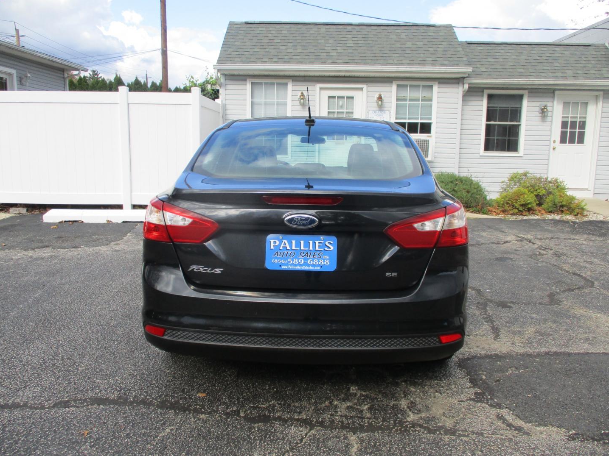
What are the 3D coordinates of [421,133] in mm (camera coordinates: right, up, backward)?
(2790, 2249, -11345)

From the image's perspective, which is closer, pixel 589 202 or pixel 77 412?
pixel 77 412

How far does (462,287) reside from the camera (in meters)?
2.39

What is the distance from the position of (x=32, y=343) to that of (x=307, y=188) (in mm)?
2337

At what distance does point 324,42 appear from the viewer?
1181 centimetres

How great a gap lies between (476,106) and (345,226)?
35.0 feet

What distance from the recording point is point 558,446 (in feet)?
7.13

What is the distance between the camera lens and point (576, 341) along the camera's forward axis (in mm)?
3432

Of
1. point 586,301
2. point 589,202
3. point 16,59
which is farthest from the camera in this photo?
point 16,59

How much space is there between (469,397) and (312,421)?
90 centimetres

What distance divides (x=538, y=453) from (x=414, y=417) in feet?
1.87

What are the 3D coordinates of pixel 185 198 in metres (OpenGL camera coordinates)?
(-0.60, 0.15, -2.40)

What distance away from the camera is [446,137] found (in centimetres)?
1134

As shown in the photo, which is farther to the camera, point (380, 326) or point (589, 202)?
point (589, 202)

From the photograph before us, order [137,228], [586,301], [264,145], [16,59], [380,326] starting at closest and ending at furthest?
[380,326], [264,145], [586,301], [137,228], [16,59]

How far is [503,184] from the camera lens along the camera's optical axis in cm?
1167

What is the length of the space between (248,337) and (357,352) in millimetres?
526

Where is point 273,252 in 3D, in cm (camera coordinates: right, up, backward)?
(-15, -12, -228)

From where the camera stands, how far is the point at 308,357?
230 cm

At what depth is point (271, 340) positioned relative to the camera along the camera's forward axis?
228 centimetres

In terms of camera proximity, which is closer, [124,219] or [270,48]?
[124,219]

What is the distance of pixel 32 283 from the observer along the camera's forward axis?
4.71 metres

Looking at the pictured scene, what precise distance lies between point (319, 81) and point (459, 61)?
10.8ft
